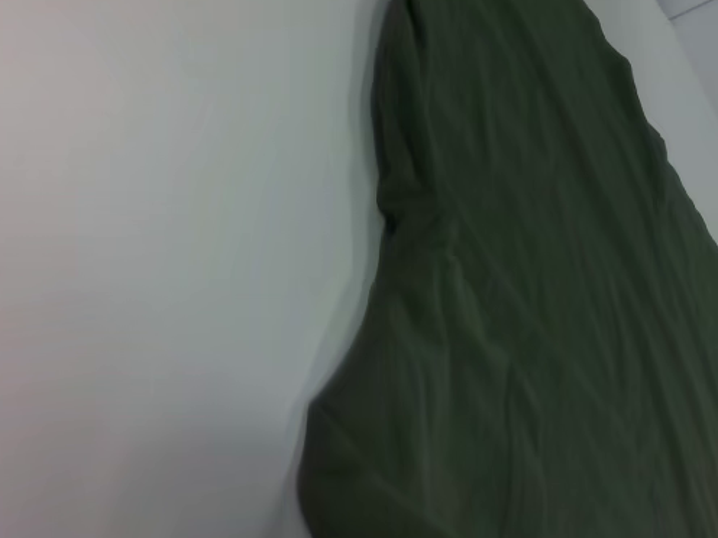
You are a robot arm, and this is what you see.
distance from camera to the spot at pixel [445, 295] (meters)?
0.293

For the spot at pixel [615, 210] and the spot at pixel [285, 107], whose distance to the camera is larger?
spot at pixel [615, 210]

Camera distance of the spot at pixel [463, 414] (meters)?
0.291

what is distance of the spot at pixel [332, 20] to the camera
[meters]
0.319

I want to know how far the spot at pixel [120, 383] is from the camera. [meters]
0.185

I need the actual distance from the spot at pixel [120, 383] to the spot at pixel [463, 414], not the on-screen one. [meters]
0.138

What's the camera depth reading for the spot at pixel [698, 110] (meters)?
0.980

Checking: how far is the spot at pixel [445, 295] from the spot at pixel [615, 210] (meters)?
0.299

